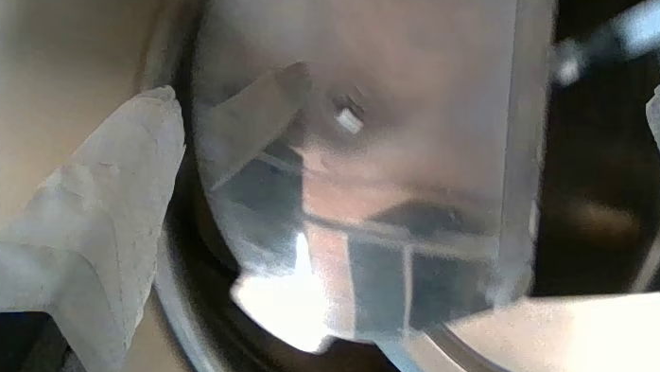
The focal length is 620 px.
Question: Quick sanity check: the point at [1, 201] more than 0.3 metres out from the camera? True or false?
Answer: false

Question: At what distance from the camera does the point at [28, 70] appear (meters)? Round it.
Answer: The point at [28, 70] appears at a camera distance of 0.16 metres.

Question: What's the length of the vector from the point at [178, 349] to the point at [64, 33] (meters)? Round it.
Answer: Between the point at [178, 349] and the point at [64, 33], the distance is 0.09 metres.

